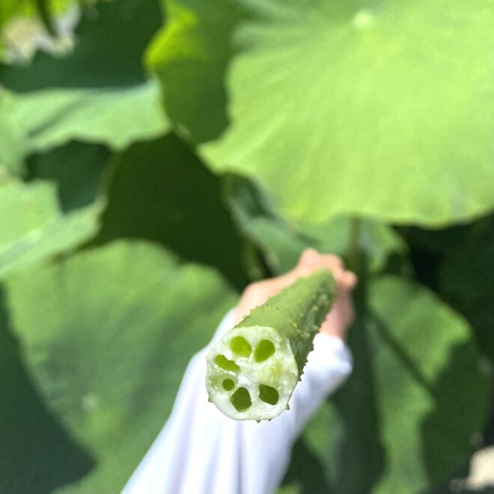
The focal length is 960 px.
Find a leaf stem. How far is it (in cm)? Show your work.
Pixel: (354, 245)
Edges: (353, 272), (355, 218)
Size in pixels = √((355 - 353)² + (272 - 218)²) = 54 px
True size ≈ 6.0 cm
Distance from the camera = focal length · true size / size in pixels = 960 · 6.0 / 54 = 106.7 cm
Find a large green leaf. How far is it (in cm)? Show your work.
Pixel: (402, 397)
Edges: (373, 492), (433, 296)
Size in pixels = √((433 - 373)² + (492 - 296)²) = 205 px
True size ≈ 22.7 cm
Distance from the camera = focal length · true size / size in pixels = 960 · 22.7 / 205 = 106.3 cm
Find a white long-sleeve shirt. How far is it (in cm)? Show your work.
Pixel: (230, 441)
Edges: (123, 492), (349, 360)
Size in pixels = √((349 - 123)² + (492 - 360)²) = 262 px
True size ≈ 21.6 cm
Distance from the camera = focal length · true size / size in pixels = 960 · 21.6 / 262 = 79.1 cm
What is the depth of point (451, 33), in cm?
93.1
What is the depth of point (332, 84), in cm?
94.1
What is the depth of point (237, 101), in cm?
99.4
